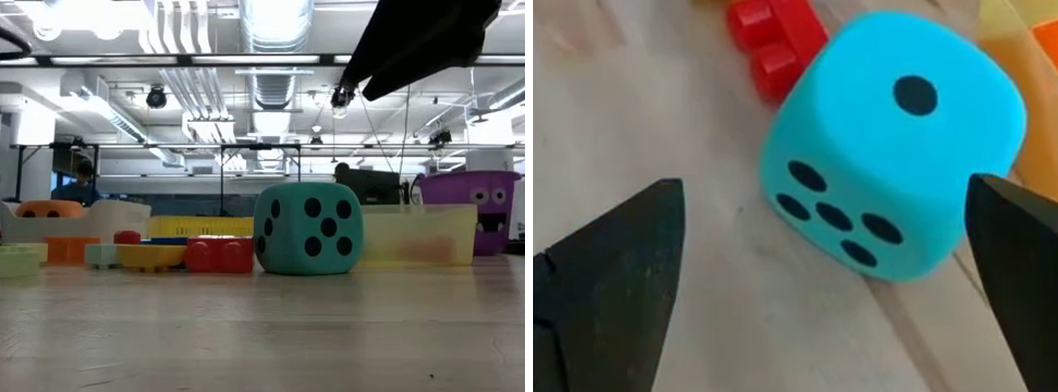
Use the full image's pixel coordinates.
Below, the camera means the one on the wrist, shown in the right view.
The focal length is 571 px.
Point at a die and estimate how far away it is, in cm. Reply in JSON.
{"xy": [893, 141], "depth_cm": 19.4}
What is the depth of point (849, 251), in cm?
23.3
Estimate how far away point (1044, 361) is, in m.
0.089
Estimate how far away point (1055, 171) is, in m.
0.257
